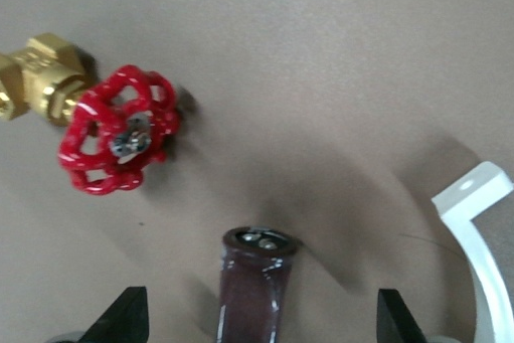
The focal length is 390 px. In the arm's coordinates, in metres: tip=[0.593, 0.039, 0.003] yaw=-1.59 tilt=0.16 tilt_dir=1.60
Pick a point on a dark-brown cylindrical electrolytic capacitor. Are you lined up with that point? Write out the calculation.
Dark-brown cylindrical electrolytic capacitor: pixel (258, 253)
Spot straight below the gripper: (262, 309)
Gap right in the image ≈ 0.002 m
Gap up in the image ≈ 0.030 m
Image right, in the arm's axes = (cos(yaw), sin(yaw)) = (cos(-1.59), sin(-1.59)) = (-0.019, -1.000)
Image up, in the arm's axes = (-sin(yaw), cos(yaw)) = (1.000, -0.019)
Move = gap right × image right + gap up × image up = 0.002 × (-0.019, -1.000) + 0.030 × (1.000, -0.019) = (0.030, -0.003) m
Goal = tip + move = (0.593, 0.039) + (0.030, -0.003) = (0.623, 0.036) m
Distance to move = √(0.030² + (-0.003)²) = 0.030 m
Lined up (within 0.02 m)? 0.030 ≥ 0.02, so no
